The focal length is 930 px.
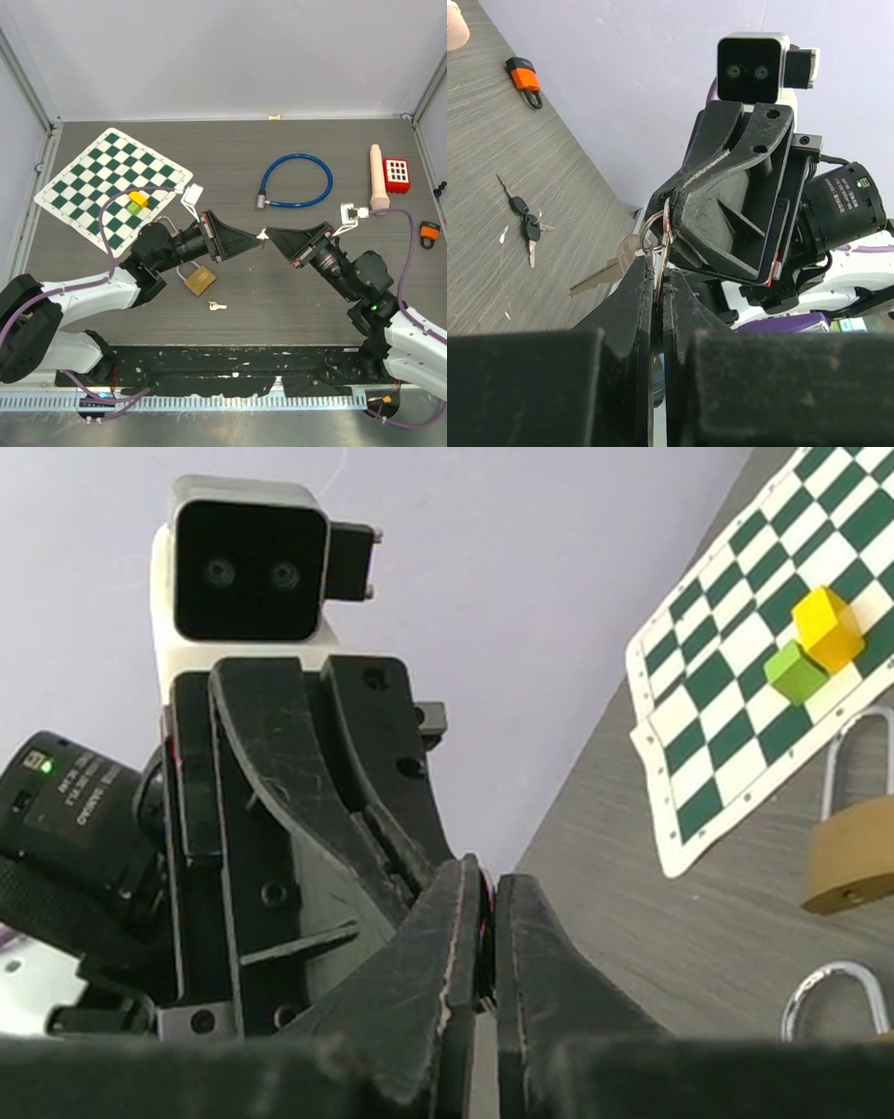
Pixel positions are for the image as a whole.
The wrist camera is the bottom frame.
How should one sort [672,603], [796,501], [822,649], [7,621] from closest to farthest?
[822,649] → [796,501] → [7,621] → [672,603]

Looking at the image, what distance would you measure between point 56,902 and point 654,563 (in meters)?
0.706

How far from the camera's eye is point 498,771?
0.854 metres

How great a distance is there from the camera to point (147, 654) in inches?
30.05

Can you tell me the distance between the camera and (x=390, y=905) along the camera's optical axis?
0.591 feet

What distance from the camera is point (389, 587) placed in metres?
0.811

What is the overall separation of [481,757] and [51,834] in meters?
0.581

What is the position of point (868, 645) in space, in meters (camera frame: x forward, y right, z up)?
(0.512, 0.241, 0.078)

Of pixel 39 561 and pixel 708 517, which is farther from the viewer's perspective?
pixel 708 517

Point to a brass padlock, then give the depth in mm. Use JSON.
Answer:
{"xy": [859, 845], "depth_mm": 417}

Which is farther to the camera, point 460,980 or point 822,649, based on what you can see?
point 822,649

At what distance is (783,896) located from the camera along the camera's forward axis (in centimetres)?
46.9

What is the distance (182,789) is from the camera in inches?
9.36

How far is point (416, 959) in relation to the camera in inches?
4.08

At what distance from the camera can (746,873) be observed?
1.666ft

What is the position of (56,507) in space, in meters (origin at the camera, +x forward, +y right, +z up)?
(0.735, -0.300, 0.212)

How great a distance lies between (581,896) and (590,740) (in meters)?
0.180

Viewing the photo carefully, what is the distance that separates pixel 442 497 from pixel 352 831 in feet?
2.178
